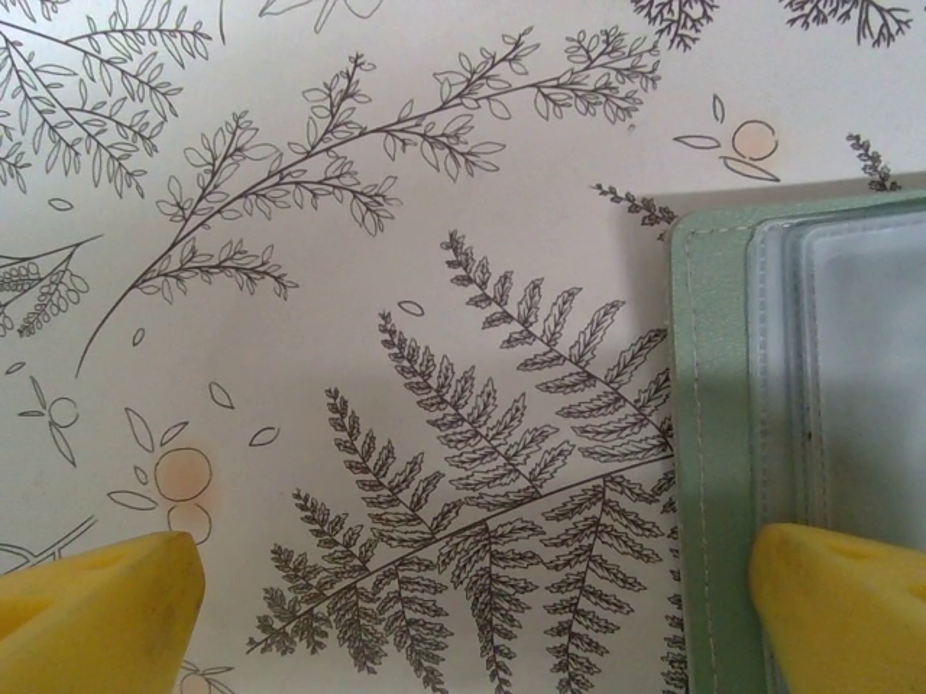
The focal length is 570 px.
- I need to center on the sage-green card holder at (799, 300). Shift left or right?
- Right
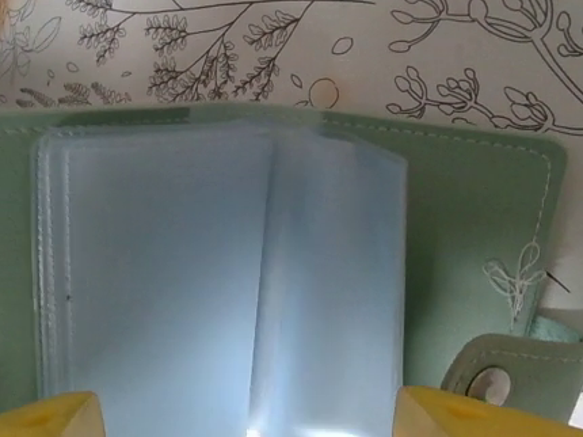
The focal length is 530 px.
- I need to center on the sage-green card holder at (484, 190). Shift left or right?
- Right
